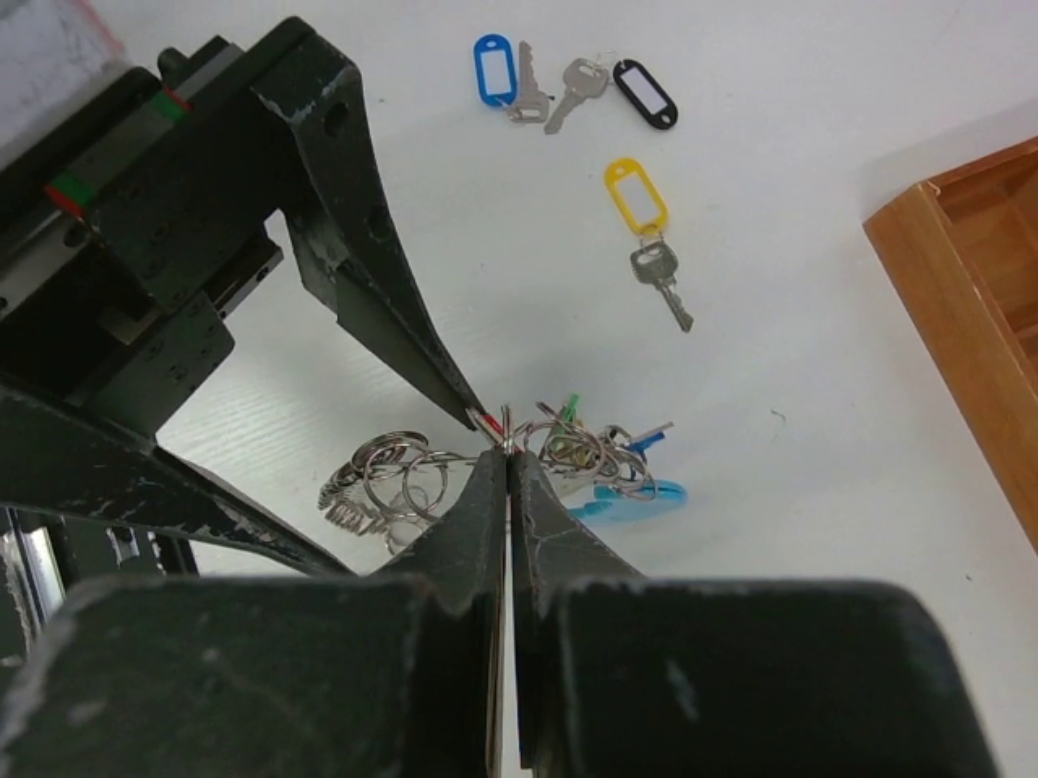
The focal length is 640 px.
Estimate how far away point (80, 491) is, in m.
0.126
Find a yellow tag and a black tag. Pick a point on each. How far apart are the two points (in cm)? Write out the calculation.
Yellow tag: pixel (643, 209), depth ≈ 35.1 cm
Black tag: pixel (636, 81), depth ≈ 36.1 cm
Offset in the image plane ≈ 7.7 cm
Depth offset = 36.1 − 35.1 = 1.0 cm
Total distance = √(offset in the image plane² + depth offset²) = √(7.7² + 1.0²) = 7.8 cm
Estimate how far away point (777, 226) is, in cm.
35.5
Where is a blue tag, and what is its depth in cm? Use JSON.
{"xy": [495, 65], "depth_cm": 36.5}
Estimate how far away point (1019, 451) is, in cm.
31.1
